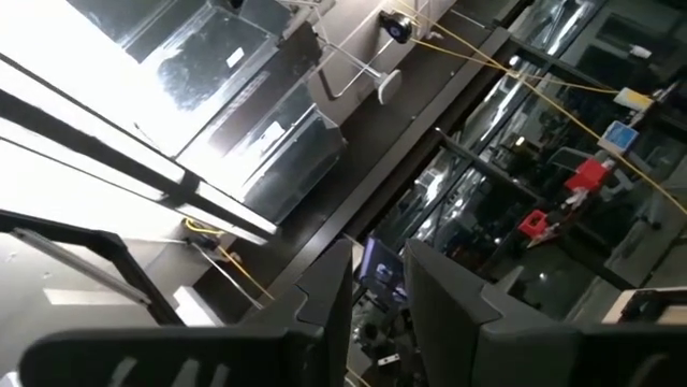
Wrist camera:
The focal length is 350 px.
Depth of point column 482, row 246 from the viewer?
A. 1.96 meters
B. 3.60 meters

B. 3.60 meters

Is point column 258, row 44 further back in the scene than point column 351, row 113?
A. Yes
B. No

B. No

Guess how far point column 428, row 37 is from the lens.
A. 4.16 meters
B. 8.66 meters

A. 4.16 meters

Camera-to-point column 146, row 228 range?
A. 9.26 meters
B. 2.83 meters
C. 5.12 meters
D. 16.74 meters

B. 2.83 meters

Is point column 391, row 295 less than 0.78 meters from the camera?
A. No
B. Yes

A. No

